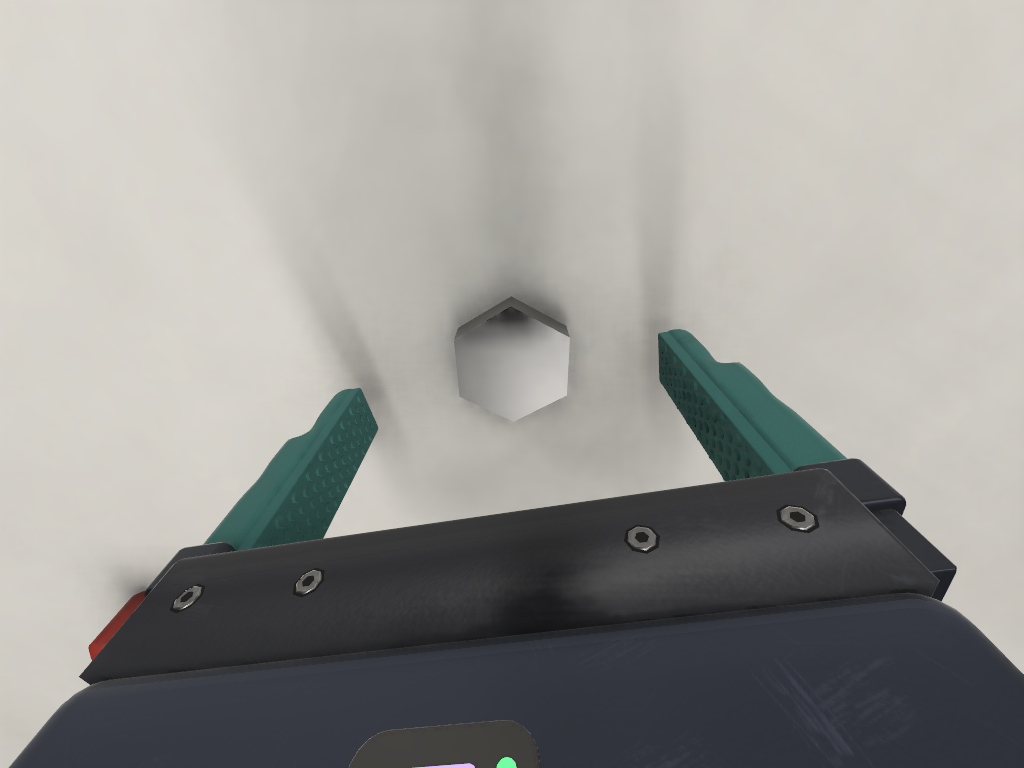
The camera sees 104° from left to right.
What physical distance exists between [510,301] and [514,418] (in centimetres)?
4.9

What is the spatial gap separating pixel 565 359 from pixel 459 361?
0.041 meters

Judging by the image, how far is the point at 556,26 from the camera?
0.116 metres

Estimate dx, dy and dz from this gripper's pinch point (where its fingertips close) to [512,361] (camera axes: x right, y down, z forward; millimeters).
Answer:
(1, -9, 2)

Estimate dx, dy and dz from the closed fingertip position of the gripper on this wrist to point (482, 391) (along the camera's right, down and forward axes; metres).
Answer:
(-0.011, 0.003, 0.009)

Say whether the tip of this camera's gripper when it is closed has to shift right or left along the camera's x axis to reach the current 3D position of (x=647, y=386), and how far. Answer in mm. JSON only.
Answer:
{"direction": "right", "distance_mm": 60}

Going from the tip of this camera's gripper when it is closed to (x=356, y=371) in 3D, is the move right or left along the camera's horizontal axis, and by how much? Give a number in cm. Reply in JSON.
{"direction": "left", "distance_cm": 6.5}

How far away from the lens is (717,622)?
0.045 metres

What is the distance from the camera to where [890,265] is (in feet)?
0.485

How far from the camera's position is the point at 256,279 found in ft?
0.499

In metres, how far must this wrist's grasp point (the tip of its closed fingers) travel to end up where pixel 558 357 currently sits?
0.021

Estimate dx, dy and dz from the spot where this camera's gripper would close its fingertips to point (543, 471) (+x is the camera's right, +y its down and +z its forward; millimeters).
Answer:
(17, 43, 45)

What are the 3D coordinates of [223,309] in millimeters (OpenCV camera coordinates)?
(-113, -29, 158)

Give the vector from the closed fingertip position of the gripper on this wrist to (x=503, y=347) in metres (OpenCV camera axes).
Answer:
(-0.002, -0.014, -0.001)

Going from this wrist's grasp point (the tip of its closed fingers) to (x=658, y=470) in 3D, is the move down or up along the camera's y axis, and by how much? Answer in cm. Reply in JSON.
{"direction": "down", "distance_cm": 4.2}

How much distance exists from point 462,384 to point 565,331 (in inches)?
1.79

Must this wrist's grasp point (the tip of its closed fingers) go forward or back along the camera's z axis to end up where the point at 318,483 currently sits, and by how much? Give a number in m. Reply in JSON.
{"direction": "back", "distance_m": 0.036}

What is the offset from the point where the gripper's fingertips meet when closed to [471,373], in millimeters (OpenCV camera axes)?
(-15, -4, 5)

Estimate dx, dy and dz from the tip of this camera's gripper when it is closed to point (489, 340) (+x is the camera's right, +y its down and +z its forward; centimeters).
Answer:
(-0.7, -1.6, -0.2)

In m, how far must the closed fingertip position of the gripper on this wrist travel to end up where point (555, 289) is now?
0.040
